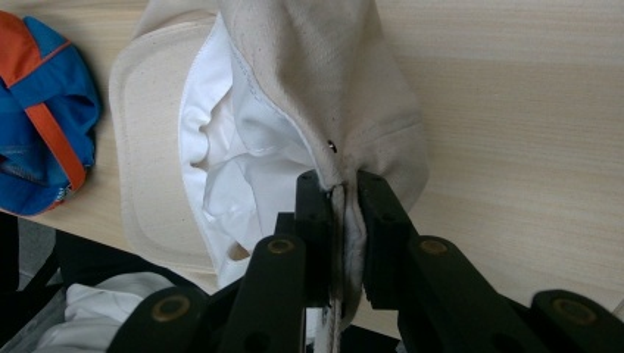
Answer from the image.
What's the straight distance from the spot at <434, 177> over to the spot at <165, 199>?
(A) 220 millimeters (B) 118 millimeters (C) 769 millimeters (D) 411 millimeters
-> A
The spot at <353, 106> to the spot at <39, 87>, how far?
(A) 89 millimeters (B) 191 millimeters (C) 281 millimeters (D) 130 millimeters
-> C
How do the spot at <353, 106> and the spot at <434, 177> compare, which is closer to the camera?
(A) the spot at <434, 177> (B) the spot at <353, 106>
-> B
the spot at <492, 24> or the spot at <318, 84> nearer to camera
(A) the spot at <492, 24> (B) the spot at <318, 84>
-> B
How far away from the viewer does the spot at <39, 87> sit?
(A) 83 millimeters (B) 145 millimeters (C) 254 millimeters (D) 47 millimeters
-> C
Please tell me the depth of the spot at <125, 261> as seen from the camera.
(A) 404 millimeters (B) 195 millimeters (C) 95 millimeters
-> A
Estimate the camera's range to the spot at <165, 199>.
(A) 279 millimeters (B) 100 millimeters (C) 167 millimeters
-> A
